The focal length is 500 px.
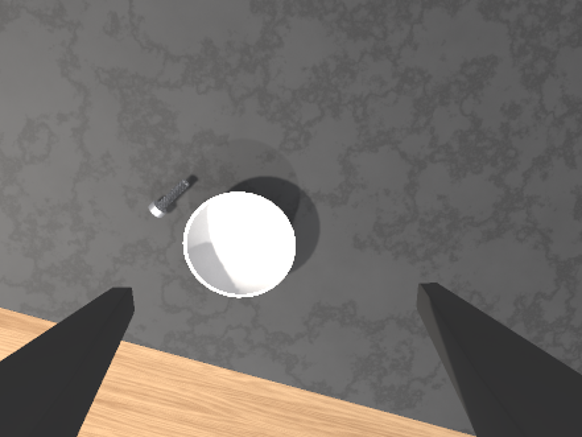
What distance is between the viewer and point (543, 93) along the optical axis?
0.430m

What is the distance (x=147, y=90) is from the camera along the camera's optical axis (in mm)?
422

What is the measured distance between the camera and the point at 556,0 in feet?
1.342

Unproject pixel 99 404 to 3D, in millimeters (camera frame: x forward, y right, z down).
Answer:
(1458, -561, 546)

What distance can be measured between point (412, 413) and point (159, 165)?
0.358 metres

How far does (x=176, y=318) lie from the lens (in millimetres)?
486

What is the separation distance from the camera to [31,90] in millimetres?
420

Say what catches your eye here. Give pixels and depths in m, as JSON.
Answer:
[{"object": "bowl", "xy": [239, 244], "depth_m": 0.460}, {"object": "bolt", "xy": [166, 200], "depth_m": 0.440}]

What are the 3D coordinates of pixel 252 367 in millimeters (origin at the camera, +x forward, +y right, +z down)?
(504, -39, 150)

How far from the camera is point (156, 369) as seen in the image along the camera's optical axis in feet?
4.678

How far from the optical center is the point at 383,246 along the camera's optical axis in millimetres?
468

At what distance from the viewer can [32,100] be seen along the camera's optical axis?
423 mm
